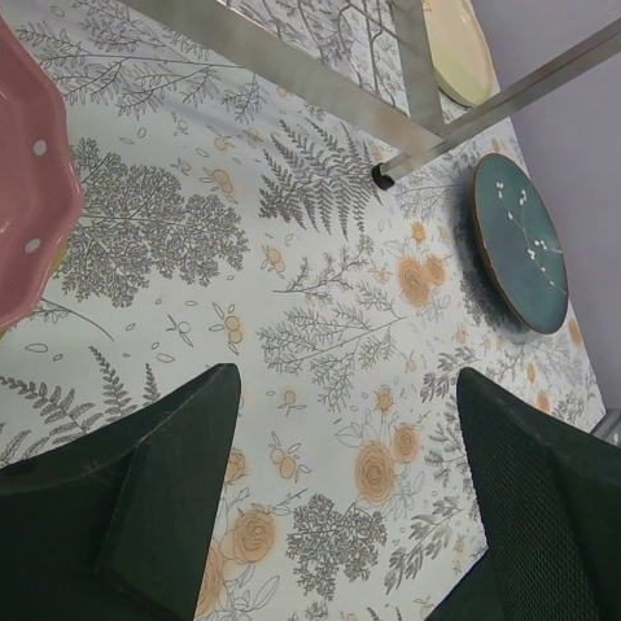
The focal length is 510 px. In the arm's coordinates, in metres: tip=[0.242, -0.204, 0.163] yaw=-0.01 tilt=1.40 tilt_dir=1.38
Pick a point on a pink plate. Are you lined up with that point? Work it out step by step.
Pink plate: pixel (12, 184)
Spot straight below the gripper: (126, 442)
Offset right in the image ≈ -0.080 m
Offset up in the image ≈ 0.088 m
Image right, in the arm's axes = (cos(yaw), sin(yaw)) = (cos(-0.01), sin(-0.01)) = (1.000, -0.010)
Image up, in the arm's axes = (-sin(yaw), cos(yaw)) = (0.010, 1.000)
Move = offset right · image right + offset up · image up = -0.080 · (1.000, -0.010) + 0.088 · (0.010, 1.000) = (-0.079, 0.089) m
Goal = tip + move = (0.242, -0.204) + (-0.079, 0.089) = (0.163, -0.115) m
Distance to move = √((-0.079)² + 0.089²) = 0.119 m
Lined up (within 0.02 m)? 0.119 ≥ 0.02, so no
